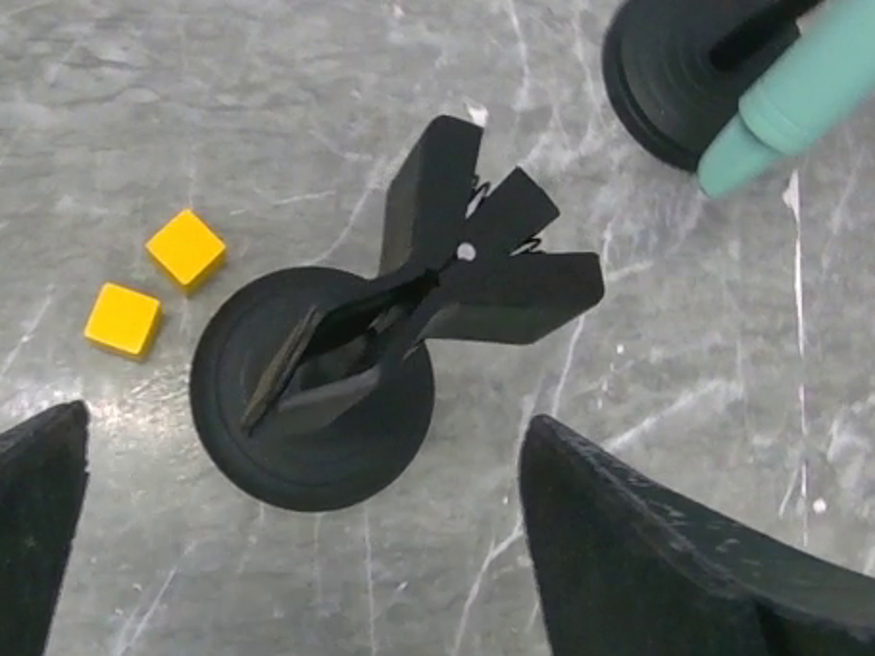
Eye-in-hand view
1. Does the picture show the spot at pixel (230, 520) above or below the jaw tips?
Below.
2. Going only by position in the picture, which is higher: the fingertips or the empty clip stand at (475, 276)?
The empty clip stand at (475, 276).
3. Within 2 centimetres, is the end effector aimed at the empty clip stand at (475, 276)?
No.
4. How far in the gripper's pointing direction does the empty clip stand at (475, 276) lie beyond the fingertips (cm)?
3.2 centimetres.
